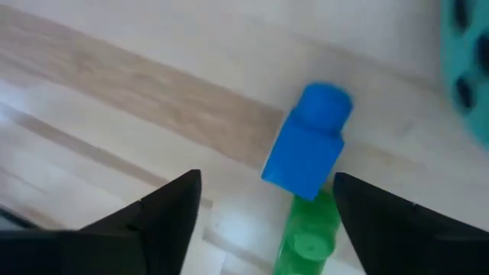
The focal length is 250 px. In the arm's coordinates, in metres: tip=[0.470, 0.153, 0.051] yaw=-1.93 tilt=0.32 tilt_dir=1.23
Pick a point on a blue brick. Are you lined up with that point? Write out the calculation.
Blue brick: at (307, 145)
Spot straight below the gripper: (280, 156)
Gap right in the image: about 0.013 m
Gap up in the image: about 0.008 m
Image right, in the arm's axes = (cos(yaw), sin(yaw)) = (cos(-1.93), sin(-1.93)) = (-0.352, -0.936)
Image up, in the arm's axes = (-sin(yaw), cos(yaw)) = (0.936, -0.352)
Move = gap right * image right + gap up * image up = 0.013 * (-0.352, -0.936) + 0.008 * (0.936, -0.352) = (0.003, -0.015) m
Goal = tip + move = (0.470, 0.153) + (0.003, -0.015) = (0.473, 0.138) m
Length of the move = sqrt(0.003^2 + (-0.015)^2) = 0.015 m
Lined up (within 0.02 m)? 0.015 < 0.02, so yes
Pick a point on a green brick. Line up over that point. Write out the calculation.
Green brick: at (306, 244)
Spot straight below the gripper: (280, 156)
Gap right in the image: about 0.019 m
Gap up in the image: about -0.051 m
Image right, in the arm's axes = (cos(yaw), sin(yaw)) = (cos(-1.93), sin(-1.93)) = (-0.352, -0.936)
Image up, in the arm's axes = (-sin(yaw), cos(yaw)) = (0.936, -0.352)
Move = gap right * image right + gap up * image up = 0.019 * (-0.352, -0.936) + (-0.051) * (0.936, -0.352) = (-0.054, 0.000) m
Goal = tip + move = (0.470, 0.153) + (-0.054, 0.000) = (0.416, 0.153) m
Length of the move = sqrt((-0.054)^2 + 0.000^2) = 0.054 m
Lined up before the move (within 0.02 m)? 0.054 >= 0.02, so no
